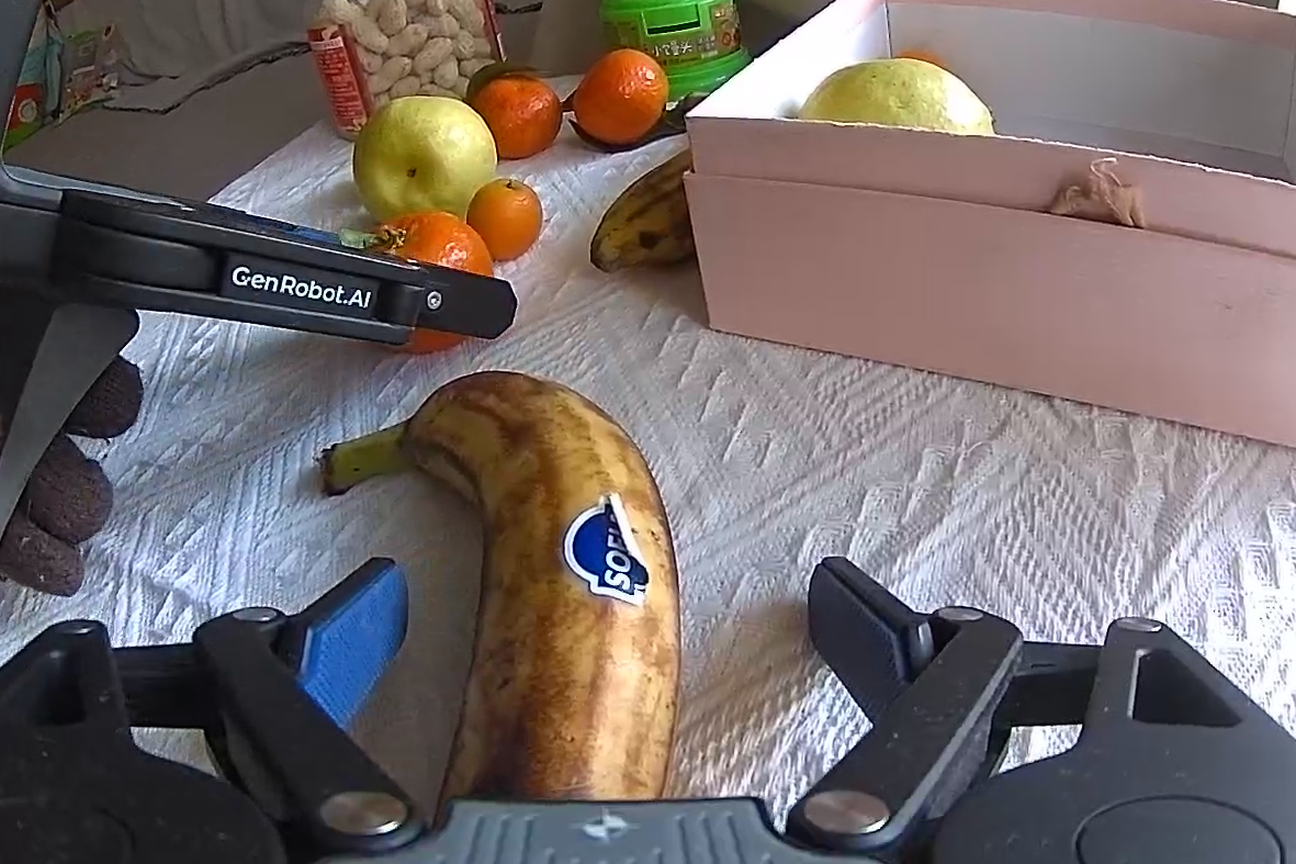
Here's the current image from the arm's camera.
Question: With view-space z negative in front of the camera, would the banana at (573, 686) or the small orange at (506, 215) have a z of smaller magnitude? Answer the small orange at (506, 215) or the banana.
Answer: the banana

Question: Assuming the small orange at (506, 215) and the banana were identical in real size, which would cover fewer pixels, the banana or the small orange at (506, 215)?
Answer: the small orange

